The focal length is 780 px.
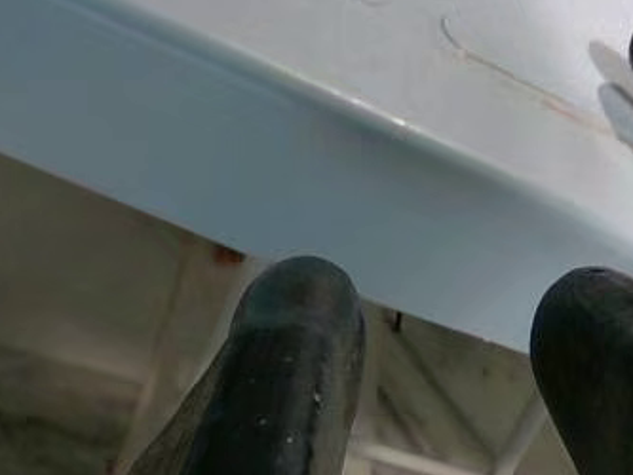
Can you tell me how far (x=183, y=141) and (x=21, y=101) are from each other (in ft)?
0.089

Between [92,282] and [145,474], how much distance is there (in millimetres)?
906

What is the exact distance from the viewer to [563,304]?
93 mm

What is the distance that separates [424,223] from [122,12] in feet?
0.204

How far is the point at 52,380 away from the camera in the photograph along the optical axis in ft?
2.880

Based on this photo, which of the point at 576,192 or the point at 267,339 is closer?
the point at 267,339

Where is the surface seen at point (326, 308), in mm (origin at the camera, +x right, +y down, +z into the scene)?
(1, 8, 84)

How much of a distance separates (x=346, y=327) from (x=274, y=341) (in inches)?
0.54

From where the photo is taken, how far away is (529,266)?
0.146m

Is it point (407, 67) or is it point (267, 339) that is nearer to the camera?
point (267, 339)

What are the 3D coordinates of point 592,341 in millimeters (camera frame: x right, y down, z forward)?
(31, 12, 83)

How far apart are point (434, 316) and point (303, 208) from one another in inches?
1.43

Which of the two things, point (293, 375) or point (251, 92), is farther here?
point (251, 92)

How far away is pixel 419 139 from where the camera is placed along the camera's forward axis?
0.132m

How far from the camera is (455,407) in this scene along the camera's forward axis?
996 mm

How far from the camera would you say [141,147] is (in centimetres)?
13.7

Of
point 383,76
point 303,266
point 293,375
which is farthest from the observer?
point 383,76

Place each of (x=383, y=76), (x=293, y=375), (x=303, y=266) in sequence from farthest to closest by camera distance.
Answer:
(x=383, y=76), (x=303, y=266), (x=293, y=375)

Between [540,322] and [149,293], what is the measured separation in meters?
0.883

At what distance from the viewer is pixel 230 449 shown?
6.3 cm

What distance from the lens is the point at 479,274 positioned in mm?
147

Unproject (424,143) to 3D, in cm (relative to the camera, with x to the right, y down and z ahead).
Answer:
(1.9, -1.6, 13.3)

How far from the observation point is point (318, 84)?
12.9cm
